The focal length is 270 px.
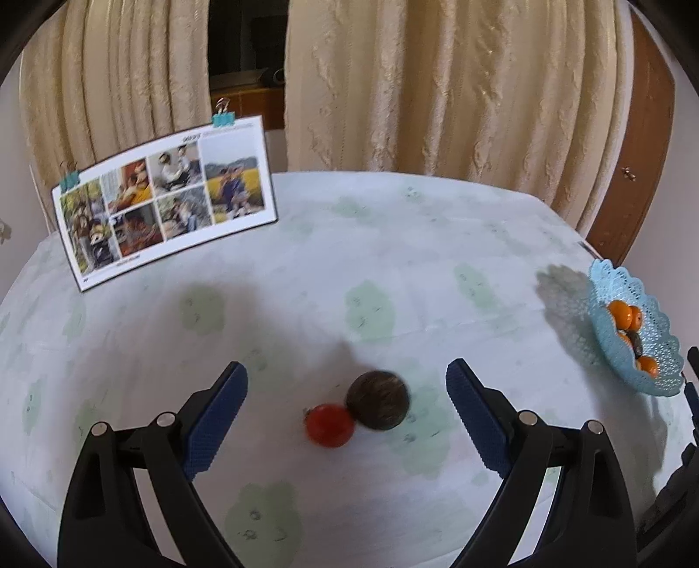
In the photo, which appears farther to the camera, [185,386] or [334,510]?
[185,386]

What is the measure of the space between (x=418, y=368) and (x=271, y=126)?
0.641 m

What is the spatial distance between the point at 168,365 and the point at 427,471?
0.204 meters

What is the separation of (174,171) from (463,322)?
1.131 feet

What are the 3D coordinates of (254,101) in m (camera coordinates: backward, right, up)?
(-0.507, -0.222, 0.453)

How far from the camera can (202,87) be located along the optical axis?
39.6 cm

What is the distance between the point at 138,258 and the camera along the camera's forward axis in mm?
251

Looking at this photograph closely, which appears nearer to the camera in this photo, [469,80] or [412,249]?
[412,249]

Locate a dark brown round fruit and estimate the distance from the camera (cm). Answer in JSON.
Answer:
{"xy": [378, 405], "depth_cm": 14.4}

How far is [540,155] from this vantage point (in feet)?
2.033

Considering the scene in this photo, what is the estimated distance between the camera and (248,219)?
0.309 metres

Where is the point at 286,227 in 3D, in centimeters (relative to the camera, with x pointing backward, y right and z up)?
(-32.1, -7.4, 7.5)

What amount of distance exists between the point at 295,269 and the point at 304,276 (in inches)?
0.56

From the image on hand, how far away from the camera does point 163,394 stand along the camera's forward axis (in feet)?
0.514

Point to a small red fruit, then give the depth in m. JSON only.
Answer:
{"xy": [329, 425], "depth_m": 0.138}

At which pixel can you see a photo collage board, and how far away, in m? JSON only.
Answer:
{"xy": [164, 199], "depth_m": 0.246}

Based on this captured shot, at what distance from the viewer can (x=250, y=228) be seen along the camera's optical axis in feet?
1.036

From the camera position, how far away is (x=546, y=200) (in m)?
0.711

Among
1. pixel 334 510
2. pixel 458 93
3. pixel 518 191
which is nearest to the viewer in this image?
pixel 334 510

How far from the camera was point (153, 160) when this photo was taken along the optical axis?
22.0cm
